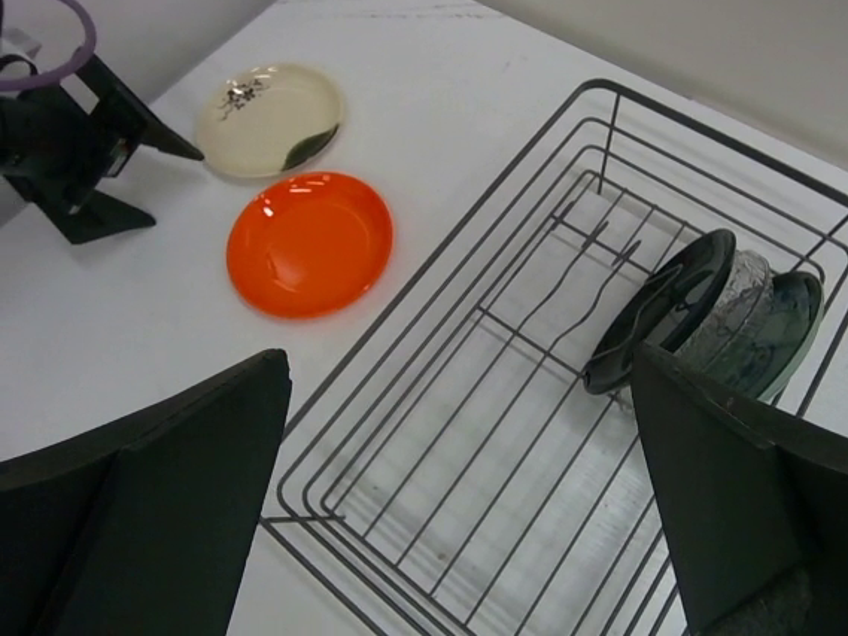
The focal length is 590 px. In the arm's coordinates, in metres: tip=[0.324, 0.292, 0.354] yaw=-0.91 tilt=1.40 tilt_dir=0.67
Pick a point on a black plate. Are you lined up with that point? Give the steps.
Black plate: pixel (671, 304)
Where the gripper would land if lowered straight down: (490, 530)
Gap right in the picture: about 0.124 m
Gap up in the picture: about 0.123 m
Picture right, in the arm's axes = (cos(yaw), sin(yaw)) = (cos(-0.91), sin(-0.91)) = (0.614, -0.790)
Picture up, in the arm's axes = (-sin(yaw), cos(yaw)) = (0.790, 0.614)
Move = gap right * picture right + gap up * picture up = 0.124 * (0.614, -0.790) + 0.123 * (0.790, 0.614) = (0.173, -0.022) m
Goal = tip + move = (0.324, 0.292) + (0.173, -0.022) = (0.497, 0.270) m
Length of the move = sqrt(0.173^2 + (-0.022)^2) = 0.174 m
Lined up (within 0.02 m)? 0.174 >= 0.02, so no
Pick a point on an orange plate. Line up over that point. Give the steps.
Orange plate: pixel (309, 245)
Where the gripper would land if lowered straight down: (490, 530)
Gap right in the picture: about -0.163 m
Gap up in the picture: about 0.243 m
Picture right, in the arm's axes = (cos(yaw), sin(yaw)) = (cos(-0.91), sin(-0.91)) = (0.614, -0.790)
Picture up, in the arm's axes = (-sin(yaw), cos(yaw)) = (0.790, 0.614)
Move = gap right * picture right + gap up * picture up = -0.163 * (0.614, -0.790) + 0.243 * (0.790, 0.614) = (0.092, 0.278) m
Goal = tip + move = (0.324, 0.292) + (0.092, 0.278) = (0.416, 0.570) m
Length of the move = sqrt(0.092^2 + 0.278^2) = 0.293 m
Lined up before moving (within 0.02 m)? 0.293 >= 0.02, so no
